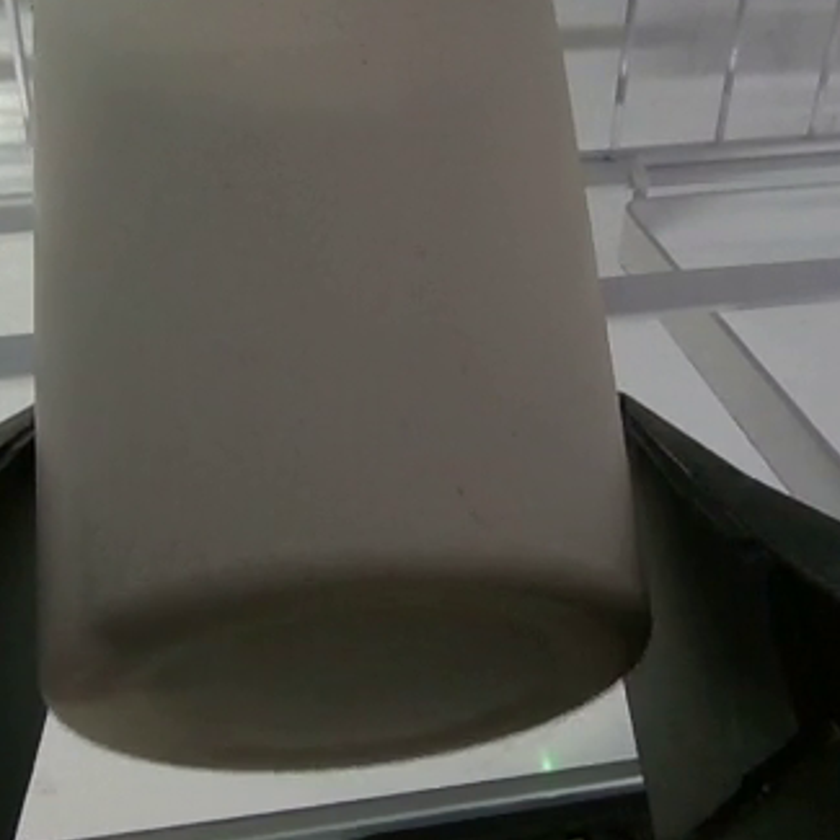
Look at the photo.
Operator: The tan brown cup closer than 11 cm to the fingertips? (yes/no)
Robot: Yes
